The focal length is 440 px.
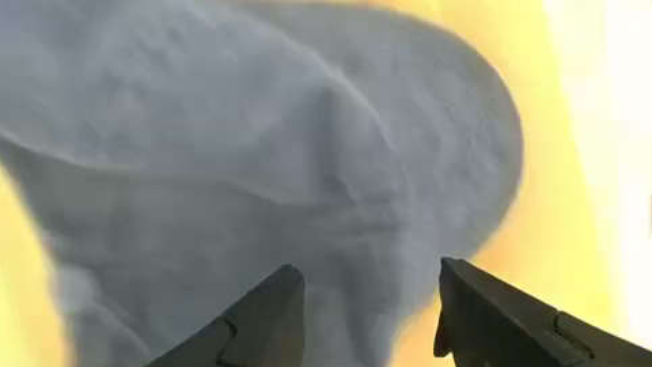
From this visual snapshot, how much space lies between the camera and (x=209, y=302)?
19.0cm

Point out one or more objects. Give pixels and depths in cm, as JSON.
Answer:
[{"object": "grey hat", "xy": [257, 178], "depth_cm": 19.4}]

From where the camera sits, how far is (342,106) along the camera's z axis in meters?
0.191

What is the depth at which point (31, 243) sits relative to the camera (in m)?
0.201

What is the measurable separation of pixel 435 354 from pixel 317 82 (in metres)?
0.159

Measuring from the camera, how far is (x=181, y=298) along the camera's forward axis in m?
0.188

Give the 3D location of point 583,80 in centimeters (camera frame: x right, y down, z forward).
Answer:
(14.5, -5.8, 24.6)

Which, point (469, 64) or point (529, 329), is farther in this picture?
point (469, 64)

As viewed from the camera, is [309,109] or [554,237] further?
[554,237]

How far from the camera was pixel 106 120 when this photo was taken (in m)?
0.184

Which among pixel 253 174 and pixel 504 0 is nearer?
pixel 253 174

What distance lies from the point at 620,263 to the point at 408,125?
0.540ft

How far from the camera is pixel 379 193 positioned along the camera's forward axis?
7.76 inches

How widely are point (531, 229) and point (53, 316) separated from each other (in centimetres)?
24.9

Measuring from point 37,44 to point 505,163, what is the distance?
0.217 m

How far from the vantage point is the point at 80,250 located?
0.185 metres

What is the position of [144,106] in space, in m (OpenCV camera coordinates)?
(-0.076, -0.032, 0.186)

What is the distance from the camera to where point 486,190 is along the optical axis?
0.714 ft
